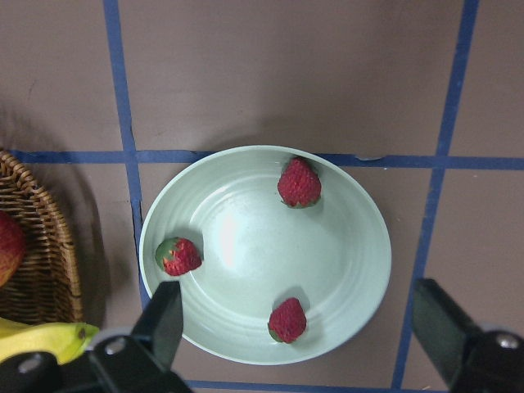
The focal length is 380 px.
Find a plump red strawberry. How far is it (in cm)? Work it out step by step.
Location: (299, 186)
Edges: (285, 168), (312, 204)
Size in pixels = √((312 − 285)² + (204 − 168)²) = 45 px
Actual size ≈ 3.3 cm
Distance from the camera = focal length × actual size / size in pixels = 380 × 3.3 / 45 = 27.9 cm
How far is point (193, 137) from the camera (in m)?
0.29
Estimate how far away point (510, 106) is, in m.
0.27
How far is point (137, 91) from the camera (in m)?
0.28
